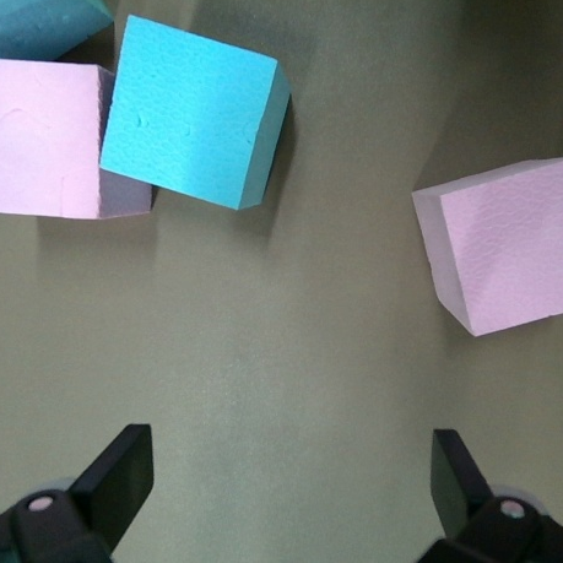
**Question:** How far is the lone pale pink cube @ (521, 244) from where the picture was taken (cm)? Answer in JSON.
**Answer:** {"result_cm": 18.7}

**Question:** To point the jaws dead-on at the lone pale pink cube @ (521, 244), how much should they move horizontally and vertically in the gripper's frame (cm)? Answer in JSON. Count right and up as positive.
**Answer:** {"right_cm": 8.9, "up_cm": 7.2}

